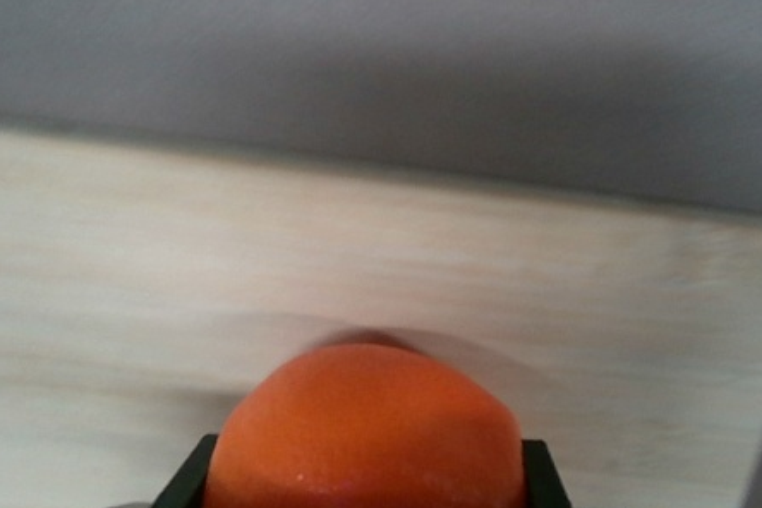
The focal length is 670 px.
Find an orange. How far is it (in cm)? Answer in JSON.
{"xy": [366, 488], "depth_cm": 11.9}
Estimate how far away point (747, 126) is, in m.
0.162
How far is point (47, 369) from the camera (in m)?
0.169
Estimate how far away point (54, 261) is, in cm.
16.0
